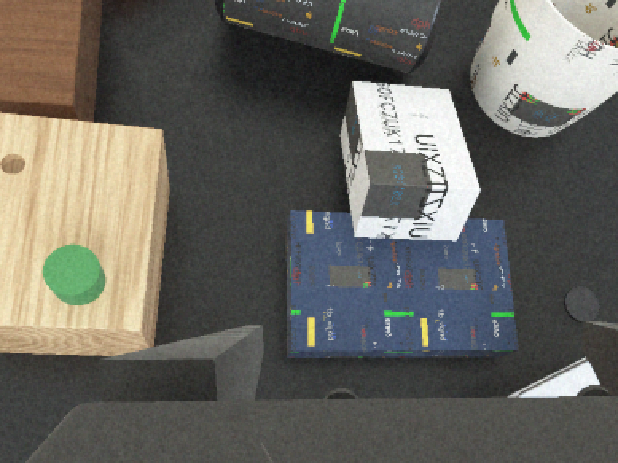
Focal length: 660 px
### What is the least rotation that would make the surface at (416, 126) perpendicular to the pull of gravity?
roughly 21 deg

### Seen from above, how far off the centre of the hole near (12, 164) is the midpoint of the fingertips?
roughly 150 mm

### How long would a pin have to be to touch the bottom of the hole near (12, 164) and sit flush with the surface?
roughly 4 mm

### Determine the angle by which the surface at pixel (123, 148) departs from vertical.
roughly 90 deg

